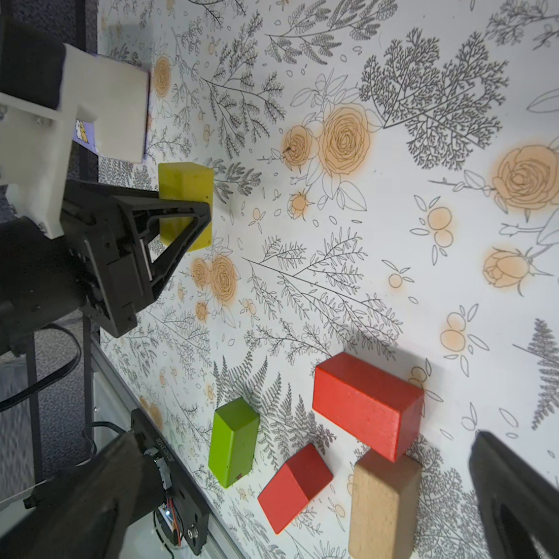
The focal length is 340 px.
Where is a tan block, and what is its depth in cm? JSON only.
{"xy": [384, 481], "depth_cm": 18.9}
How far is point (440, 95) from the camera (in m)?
0.176
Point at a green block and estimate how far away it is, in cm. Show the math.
Location: (235, 418)
Opposite edges: (211, 439), (255, 446)
Apparent size = √((255 - 211)² + (446 - 439)²) = 45 px
Physical size ≈ 3.9 cm
Distance = focal length · physical size / apparent size = 340 · 3.9 / 45 = 29.5 cm
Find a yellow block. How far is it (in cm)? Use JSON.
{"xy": [184, 177], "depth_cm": 24.5}
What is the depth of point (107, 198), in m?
0.193
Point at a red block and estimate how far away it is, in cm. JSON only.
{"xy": [371, 403], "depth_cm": 18.8}
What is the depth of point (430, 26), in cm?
17.6
